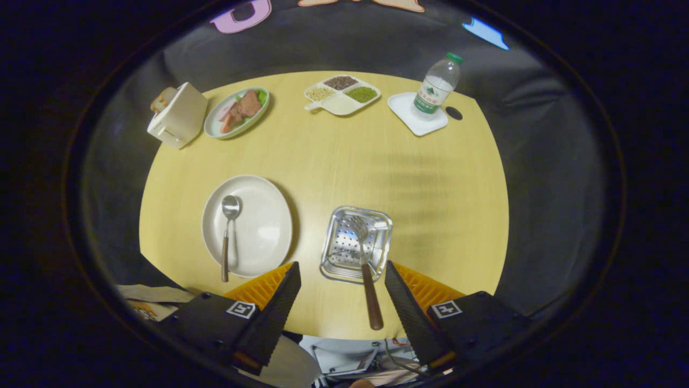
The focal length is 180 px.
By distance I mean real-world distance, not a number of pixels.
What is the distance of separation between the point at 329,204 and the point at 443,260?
25.0cm

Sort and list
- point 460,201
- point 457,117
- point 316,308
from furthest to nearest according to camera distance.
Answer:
point 457,117, point 460,201, point 316,308

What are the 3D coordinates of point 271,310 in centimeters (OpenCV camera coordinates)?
(-4.3, 6.9, 7.2)

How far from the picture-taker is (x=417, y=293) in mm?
90

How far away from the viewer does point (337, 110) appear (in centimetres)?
35.3

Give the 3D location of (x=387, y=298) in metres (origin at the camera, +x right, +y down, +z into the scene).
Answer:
(0.071, 0.205, 0.272)

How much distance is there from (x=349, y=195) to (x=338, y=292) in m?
0.207

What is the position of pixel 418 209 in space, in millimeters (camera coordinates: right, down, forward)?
(130, 18, 309)

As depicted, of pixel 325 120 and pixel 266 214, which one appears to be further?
pixel 325 120

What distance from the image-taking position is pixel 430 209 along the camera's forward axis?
309 mm

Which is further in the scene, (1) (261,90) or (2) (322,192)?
(1) (261,90)

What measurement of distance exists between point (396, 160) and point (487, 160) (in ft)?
0.833

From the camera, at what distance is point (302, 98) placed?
384 mm

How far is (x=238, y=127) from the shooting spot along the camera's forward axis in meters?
0.351

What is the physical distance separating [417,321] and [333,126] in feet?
1.300

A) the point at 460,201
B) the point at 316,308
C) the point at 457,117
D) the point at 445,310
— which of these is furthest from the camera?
the point at 457,117

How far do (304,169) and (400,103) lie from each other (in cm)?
30.2

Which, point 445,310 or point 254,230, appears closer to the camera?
point 445,310

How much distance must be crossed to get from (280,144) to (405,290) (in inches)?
14.79

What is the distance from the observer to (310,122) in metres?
0.361

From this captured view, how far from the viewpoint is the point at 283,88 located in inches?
15.71

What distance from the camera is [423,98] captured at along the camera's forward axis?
28.0 cm

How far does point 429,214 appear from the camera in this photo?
307 mm
